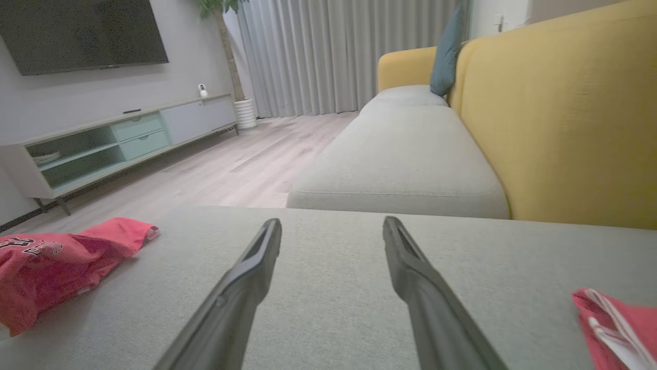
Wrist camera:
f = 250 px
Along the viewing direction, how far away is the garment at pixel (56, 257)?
0.33 metres
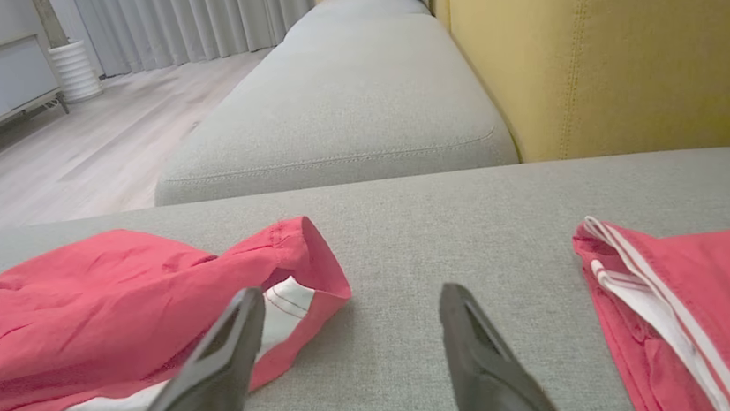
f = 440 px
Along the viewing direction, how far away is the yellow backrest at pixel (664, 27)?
0.47 metres
